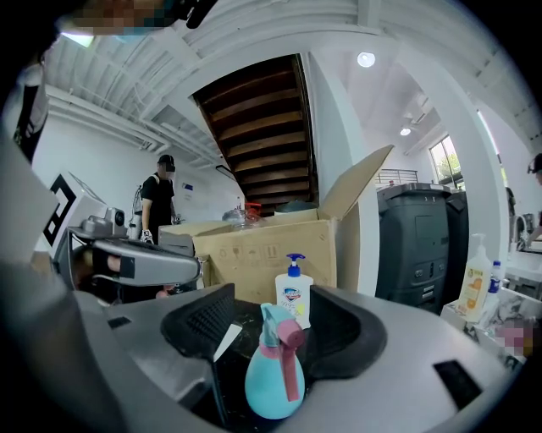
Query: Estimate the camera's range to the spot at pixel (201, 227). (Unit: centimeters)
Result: 66.3 cm.
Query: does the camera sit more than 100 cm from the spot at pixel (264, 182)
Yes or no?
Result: Yes.
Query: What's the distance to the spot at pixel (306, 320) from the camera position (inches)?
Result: 10.2 in.
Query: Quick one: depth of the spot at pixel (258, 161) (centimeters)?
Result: 180.8 cm.
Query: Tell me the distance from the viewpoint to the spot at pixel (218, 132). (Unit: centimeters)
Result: 146.3 cm.
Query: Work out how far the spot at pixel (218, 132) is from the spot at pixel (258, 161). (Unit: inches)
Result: 27.6 in.
